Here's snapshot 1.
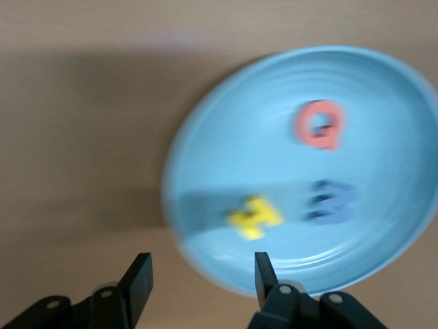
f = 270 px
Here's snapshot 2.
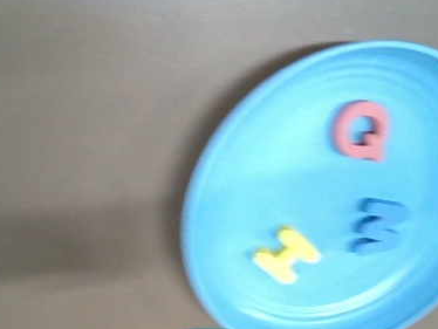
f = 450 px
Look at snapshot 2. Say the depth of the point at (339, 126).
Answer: ~24.7cm
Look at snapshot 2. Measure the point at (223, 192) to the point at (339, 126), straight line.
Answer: ~7.3cm
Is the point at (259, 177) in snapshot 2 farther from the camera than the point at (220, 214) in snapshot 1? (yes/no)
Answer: yes
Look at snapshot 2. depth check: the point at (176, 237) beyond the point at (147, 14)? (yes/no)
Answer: yes
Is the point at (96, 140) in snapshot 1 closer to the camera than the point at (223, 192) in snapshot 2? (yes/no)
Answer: yes
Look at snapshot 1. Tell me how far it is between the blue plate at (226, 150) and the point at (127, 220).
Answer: ~9.8cm
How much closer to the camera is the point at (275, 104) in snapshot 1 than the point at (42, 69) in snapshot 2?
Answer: 3.9cm
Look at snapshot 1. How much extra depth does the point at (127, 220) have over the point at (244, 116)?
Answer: ~3.2cm
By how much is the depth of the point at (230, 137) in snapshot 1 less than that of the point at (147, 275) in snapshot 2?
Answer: 8.0cm
